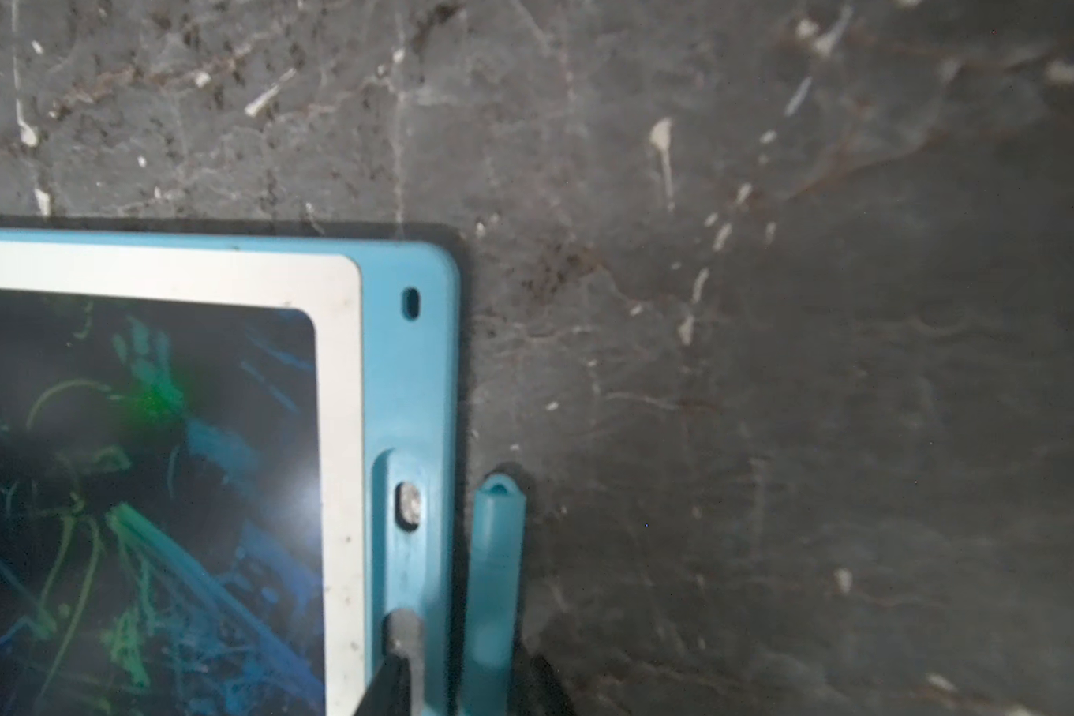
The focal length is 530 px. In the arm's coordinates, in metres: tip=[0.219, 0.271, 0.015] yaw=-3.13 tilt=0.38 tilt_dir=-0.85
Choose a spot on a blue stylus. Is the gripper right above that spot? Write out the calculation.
Blue stylus: pixel (500, 499)
Spot straight below the gripper: (484, 667)
Gap right in the image ≈ 0.003 m
Gap up in the image ≈ 0.032 m
Image right, in the arm's axes = (cos(yaw), sin(yaw)) = (cos(-3.13), sin(-3.13)) = (-1.000, -0.012)
Image up, in the arm's axes = (-sin(yaw), cos(yaw)) = (0.012, -1.000)
Move = gap right × image right + gap up × image up = 0.003 × (-1.000, -0.012) + 0.032 × (0.012, -1.000) = (-0.003, -0.032) m
Goal = tip + move = (0.219, 0.271) + (-0.003, -0.032) = (0.216, 0.239) m
Length of the move = √((-0.003)² + (-0.032)²) = 0.032 m
Lined up (within 0.02 m)? 0.032 ≥ 0.02, so no
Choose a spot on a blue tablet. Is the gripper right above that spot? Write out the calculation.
Blue tablet: pixel (100, 456)
Spot straight below the gripper: (484, 667)
Gap right in the image ≈ -0.082 m
Gap up in the image ≈ 0.032 m
Image right, in the arm's axes = (cos(yaw), sin(yaw)) = (cos(-3.13), sin(-3.13)) = (-1.000, -0.012)
Image up, in the arm's axes = (-sin(yaw), cos(yaw)) = (0.012, -1.000)
Move = gap right × image right + gap up × image up = -0.082 × (-1.000, -0.012) + 0.032 × (0.012, -1.000) = (0.082, -0.031) m
Goal = tip + move = (0.219, 0.271) + (0.082, -0.031) = (0.301, 0.240) m
Length of the move = √(0.082² + (-0.031)²) = 0.088 m
Lined up (within 0.02 m)? 0.088 ≥ 0.02, so no
